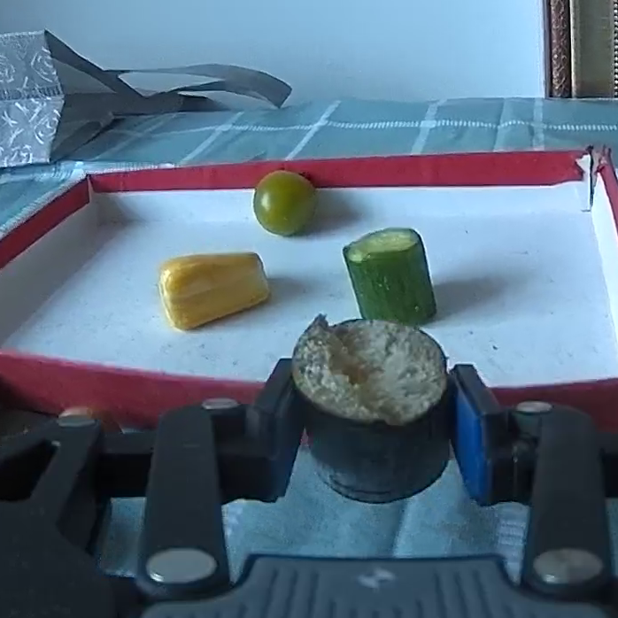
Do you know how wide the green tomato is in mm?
35 mm
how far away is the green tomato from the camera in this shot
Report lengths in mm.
348 mm
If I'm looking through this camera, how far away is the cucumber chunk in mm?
261 mm
